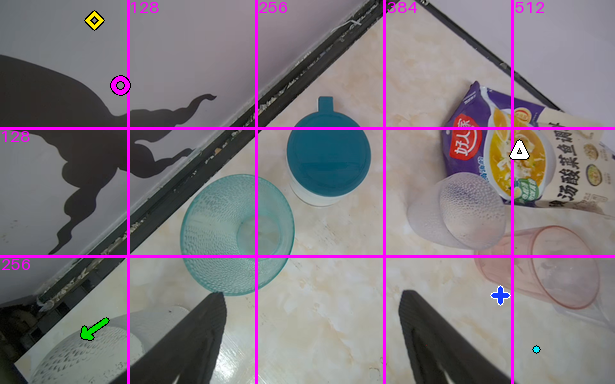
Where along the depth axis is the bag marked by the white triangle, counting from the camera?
Looks like 12.4 inches.
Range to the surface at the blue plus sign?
I'd estimate 10.8 inches.
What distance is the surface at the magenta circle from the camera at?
7.6 inches, roughly.
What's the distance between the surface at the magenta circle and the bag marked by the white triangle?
Straight line: 19.5 inches.
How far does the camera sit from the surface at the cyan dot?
Its depth is about 10.4 inches.
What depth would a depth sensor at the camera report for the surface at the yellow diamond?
About 6.1 inches from the camera.
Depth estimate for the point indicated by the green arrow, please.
Approximately 5.7 inches.
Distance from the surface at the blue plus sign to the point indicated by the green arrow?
Approximately 16.5 inches.
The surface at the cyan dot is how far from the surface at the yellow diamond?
roughly 21.2 inches
